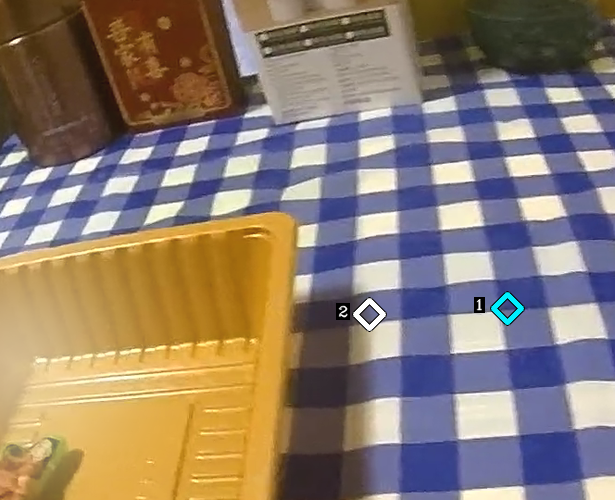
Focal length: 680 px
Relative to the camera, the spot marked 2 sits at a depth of 38.6 centimeters.
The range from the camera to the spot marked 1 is 36.7 centimeters.
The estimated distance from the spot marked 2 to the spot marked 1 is 7.7 centimeters.
